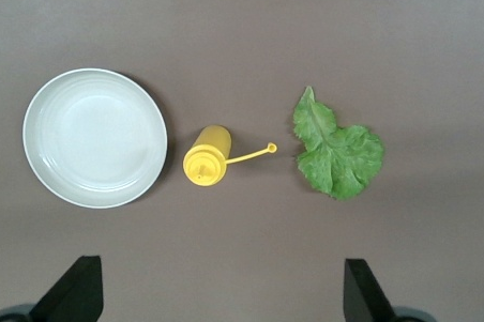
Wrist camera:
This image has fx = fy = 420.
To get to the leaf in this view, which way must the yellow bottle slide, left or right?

right

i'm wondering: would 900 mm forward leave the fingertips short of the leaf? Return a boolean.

false

